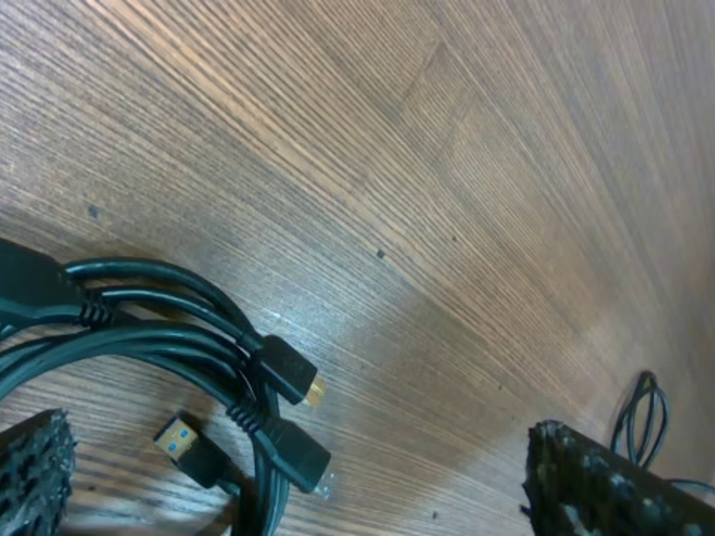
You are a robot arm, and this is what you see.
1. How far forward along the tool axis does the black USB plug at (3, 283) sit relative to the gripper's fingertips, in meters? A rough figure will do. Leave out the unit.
0.04
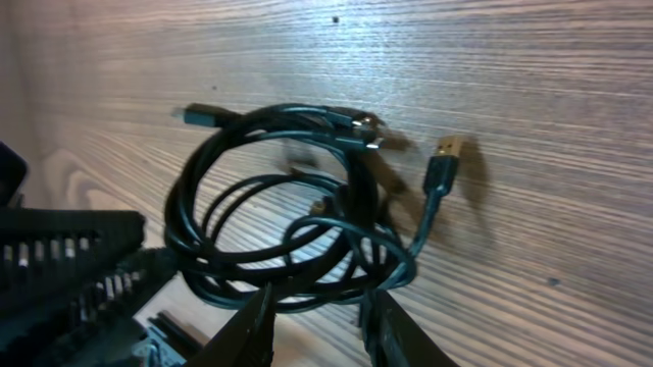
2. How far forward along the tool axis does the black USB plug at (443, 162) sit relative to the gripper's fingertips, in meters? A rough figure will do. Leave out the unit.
0.08
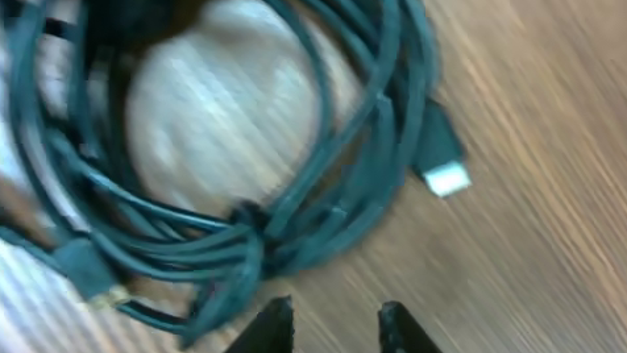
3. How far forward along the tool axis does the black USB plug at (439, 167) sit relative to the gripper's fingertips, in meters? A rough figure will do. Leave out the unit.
0.08
